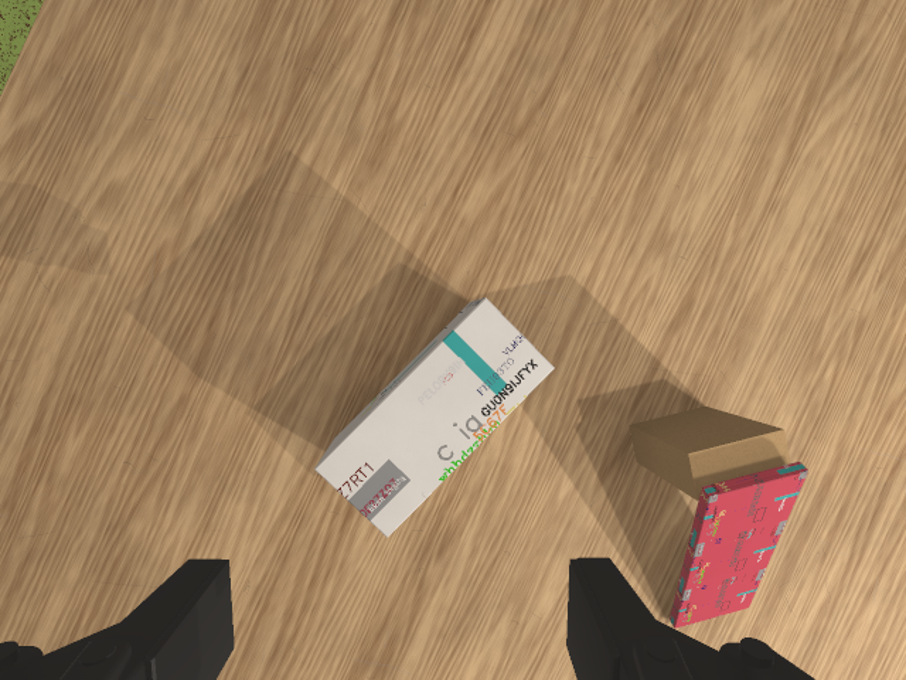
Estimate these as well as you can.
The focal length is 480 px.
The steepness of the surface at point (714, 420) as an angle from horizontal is 90 degrees.
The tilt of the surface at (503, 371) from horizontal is 0 degrees.
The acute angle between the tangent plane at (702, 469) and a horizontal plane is 0 degrees.
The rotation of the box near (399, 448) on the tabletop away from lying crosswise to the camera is 45 degrees.
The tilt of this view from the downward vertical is 5 degrees.
